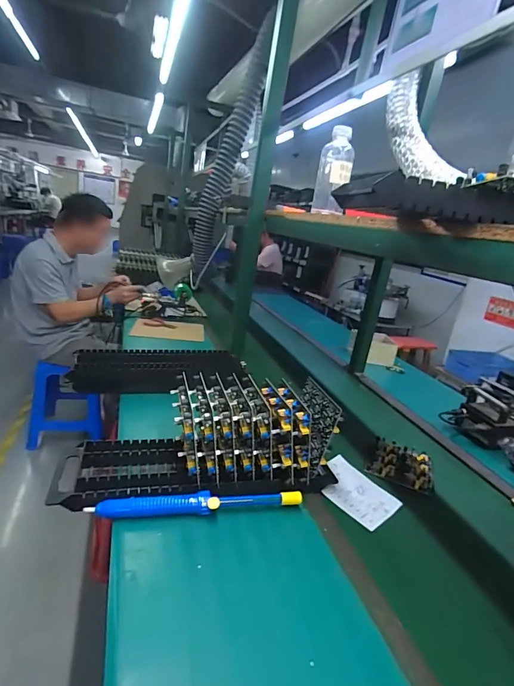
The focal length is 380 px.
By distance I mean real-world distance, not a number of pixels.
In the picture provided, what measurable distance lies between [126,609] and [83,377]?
1.752ft

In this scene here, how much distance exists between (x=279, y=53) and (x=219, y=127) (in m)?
1.79

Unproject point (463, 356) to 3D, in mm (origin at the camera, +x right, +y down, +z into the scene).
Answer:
(1255, 82, 2326)

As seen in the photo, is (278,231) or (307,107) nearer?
(278,231)

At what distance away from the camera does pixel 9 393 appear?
228.8 centimetres

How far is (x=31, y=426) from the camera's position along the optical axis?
1798 millimetres

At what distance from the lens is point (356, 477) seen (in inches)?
28.51

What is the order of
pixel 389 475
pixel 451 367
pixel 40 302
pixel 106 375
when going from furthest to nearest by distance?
pixel 451 367, pixel 40 302, pixel 106 375, pixel 389 475

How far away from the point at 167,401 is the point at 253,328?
602 mm

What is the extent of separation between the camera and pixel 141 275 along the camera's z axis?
241.2cm

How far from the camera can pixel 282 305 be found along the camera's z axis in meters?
2.22

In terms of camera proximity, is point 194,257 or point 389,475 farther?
point 194,257

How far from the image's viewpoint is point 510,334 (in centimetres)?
240.2

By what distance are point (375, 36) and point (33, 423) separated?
1.98m

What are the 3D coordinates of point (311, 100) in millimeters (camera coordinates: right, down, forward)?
(287, -1274, 2007)

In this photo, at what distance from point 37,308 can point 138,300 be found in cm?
44.5

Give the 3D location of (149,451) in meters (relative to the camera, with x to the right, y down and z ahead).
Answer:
(-0.190, 0.192, 0.675)

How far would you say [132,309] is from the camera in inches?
63.07

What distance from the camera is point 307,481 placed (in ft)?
2.10

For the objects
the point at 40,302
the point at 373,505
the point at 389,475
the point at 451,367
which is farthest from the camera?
the point at 451,367

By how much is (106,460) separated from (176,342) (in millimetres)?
704

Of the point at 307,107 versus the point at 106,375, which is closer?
the point at 106,375

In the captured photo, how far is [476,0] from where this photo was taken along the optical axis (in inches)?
25.32
